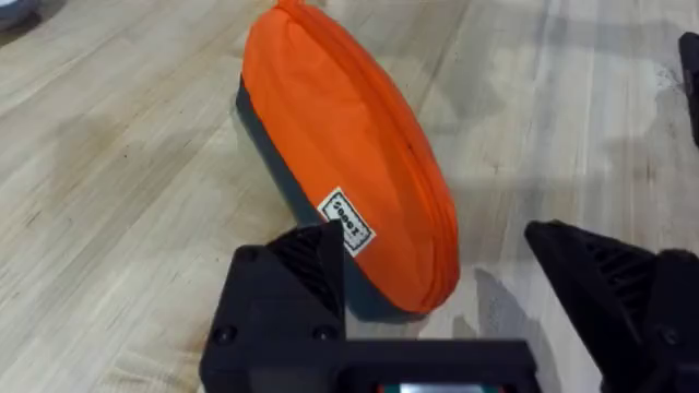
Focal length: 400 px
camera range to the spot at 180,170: 11 in
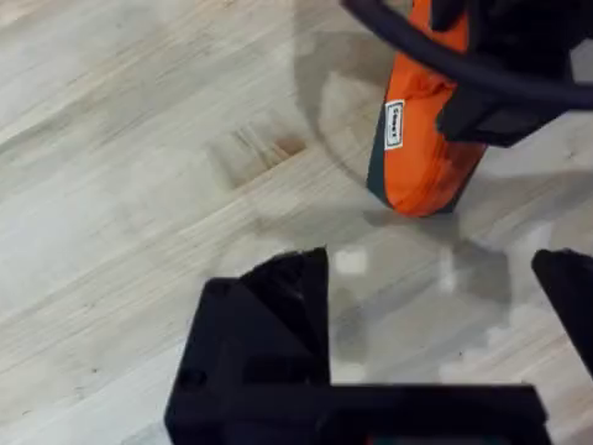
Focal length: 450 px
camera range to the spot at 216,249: 15 in
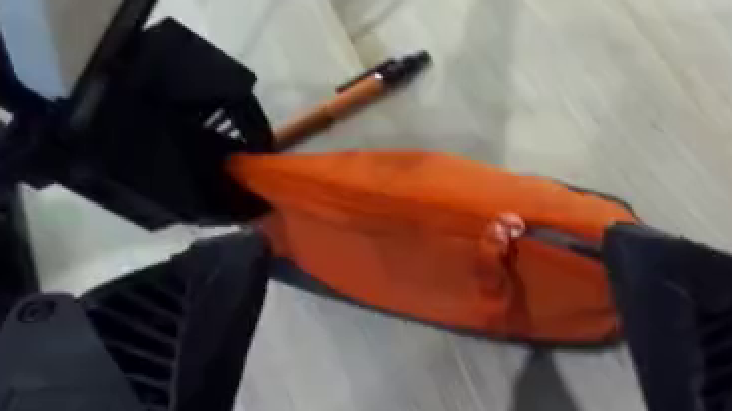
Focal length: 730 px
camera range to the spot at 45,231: 22 in
